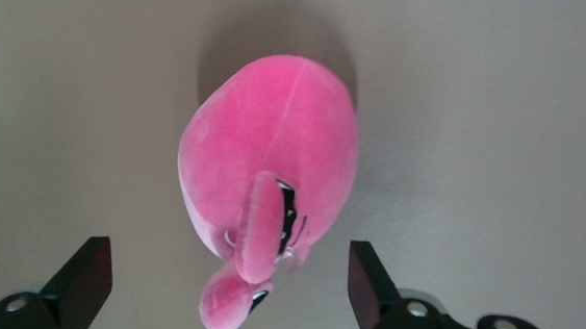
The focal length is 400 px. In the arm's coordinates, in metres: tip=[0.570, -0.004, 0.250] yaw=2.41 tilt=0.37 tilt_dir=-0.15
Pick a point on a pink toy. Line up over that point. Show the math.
Pink toy: pixel (268, 149)
Spot straight below the gripper: (278, 184)
Offset right in the image: about -0.017 m
Offset up in the image: about 0.006 m
Image right, in the arm's axes = (cos(yaw), sin(yaw)) = (cos(2.41), sin(2.41)) = (-0.744, 0.668)
Image up, in the arm's axes = (-sin(yaw), cos(yaw)) = (-0.668, -0.744)
Move = offset right * image right + offset up * image up = -0.017 * (-0.744, 0.668) + 0.006 * (-0.668, -0.744) = (0.009, -0.016) m
Goal = tip + move = (0.570, -0.004) + (0.009, -0.016) = (0.579, -0.020) m
Distance to move = sqrt(0.009^2 + (-0.016)^2) = 0.018 m
Lined up before the move (within 0.02 m)? 0.018 < 0.02, so yes
